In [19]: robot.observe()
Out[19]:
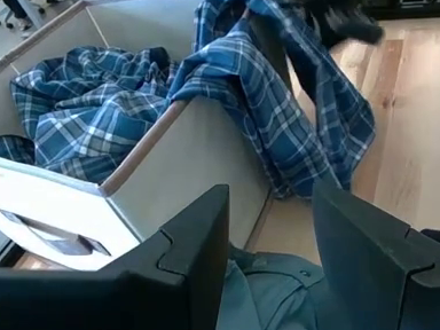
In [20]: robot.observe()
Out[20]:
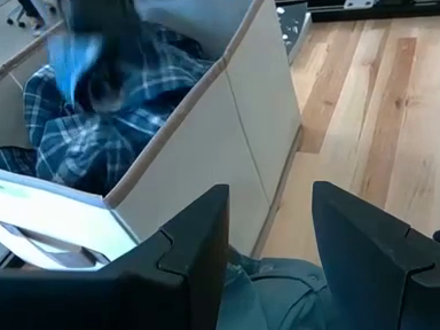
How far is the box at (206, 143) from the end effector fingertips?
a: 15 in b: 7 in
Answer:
b
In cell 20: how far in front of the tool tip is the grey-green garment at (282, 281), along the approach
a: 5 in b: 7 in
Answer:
a
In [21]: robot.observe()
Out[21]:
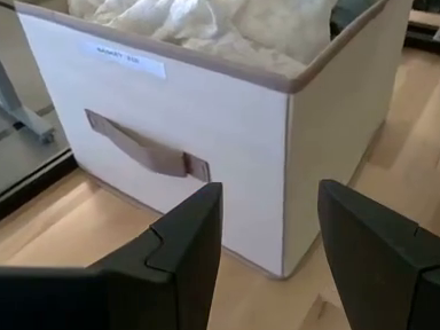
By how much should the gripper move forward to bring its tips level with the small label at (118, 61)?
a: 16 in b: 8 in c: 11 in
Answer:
b
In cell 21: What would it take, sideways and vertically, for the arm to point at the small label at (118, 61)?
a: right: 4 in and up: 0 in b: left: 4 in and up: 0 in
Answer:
b
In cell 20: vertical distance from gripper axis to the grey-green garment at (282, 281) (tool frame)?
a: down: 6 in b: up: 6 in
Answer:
a
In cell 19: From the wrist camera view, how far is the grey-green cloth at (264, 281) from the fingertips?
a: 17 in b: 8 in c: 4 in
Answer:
b
